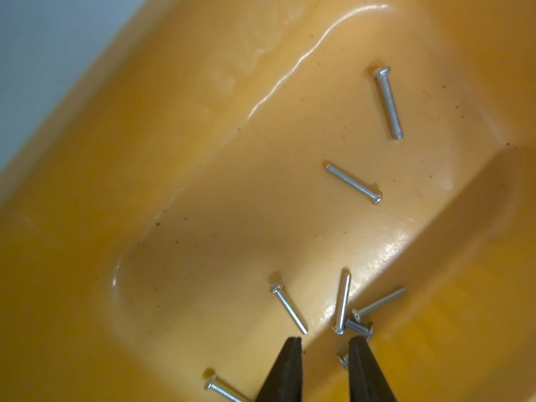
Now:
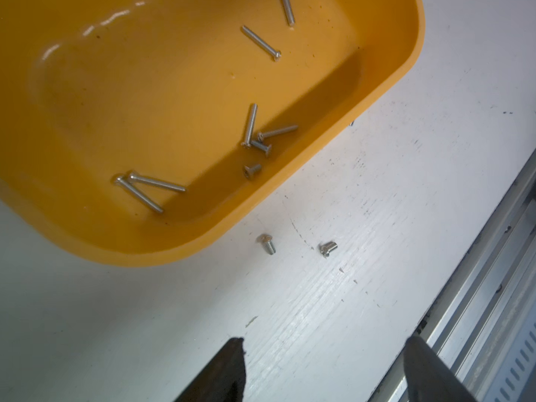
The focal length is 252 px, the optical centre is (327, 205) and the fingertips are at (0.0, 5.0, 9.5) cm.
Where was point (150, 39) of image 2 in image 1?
[213, 214]
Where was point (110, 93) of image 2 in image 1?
[182, 289]
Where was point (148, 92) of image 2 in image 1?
[221, 280]
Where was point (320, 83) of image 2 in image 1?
[441, 217]
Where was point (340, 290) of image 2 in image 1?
out of view
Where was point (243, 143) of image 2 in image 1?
[335, 330]
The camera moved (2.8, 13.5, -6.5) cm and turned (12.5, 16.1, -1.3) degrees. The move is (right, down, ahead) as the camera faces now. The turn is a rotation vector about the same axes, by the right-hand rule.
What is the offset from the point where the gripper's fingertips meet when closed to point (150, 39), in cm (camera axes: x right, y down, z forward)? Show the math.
In image 1: (213, 214)
Lens distortion: small
With the camera's turn undone = (213, 214) rotated by (-12.5, -16.1, 1.3) degrees = (105, 274)
Parallax in y = 274 − 39 = 235 px
Pixels from centre = 274 − 205 = 69 px
Depth = (focal length × move down − pixels from centre × move ahead) / parallax = (252 × 13.5 − 69 × (-6.5)) / 235 = (3402 − (-448.5)) / 235 = 3850.5 / 235 = 16.4 cm
Right of the camera ≈ -11.6 cm
Down from the camera ≈ -10.2 cm
From the fingertips = (right, down, depth) − fingertips = (-11.6, -10.2, 16.4) − (0.0, 5.0, 9.5) = (-11.6, -15.2, 6.9) cm
Between the fingers? no
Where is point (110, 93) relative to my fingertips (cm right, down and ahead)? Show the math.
In image 1: (182, 289)
Lens distortion: small
With the camera's turn undone = (182, 289) rotated by (-12.5, -16.1, 1.3) degrees = (33, 385)
Parallax in y = 385 − 93 = 292 px
Pixels from centre = 385 − 205 = 180 px
Depth = (focal length × move down − pixels from centre × move ahead) / parallax = (252 × 13.5 − 180 × (-6.5)) / 292 = (3402 − (-1170)) / 292 = 4572 / 292 = 15.7 cm
Right of the camera ≈ -13.6 cm
Down from the camera ≈ -6.6 cm
From the fingertips = (right, down, depth) − fingertips = (-13.6, -6.6, 15.7) − (0.0, 5.0, 9.5) = (-13.6, -11.6, 6.2) cm
Between the fingers? no
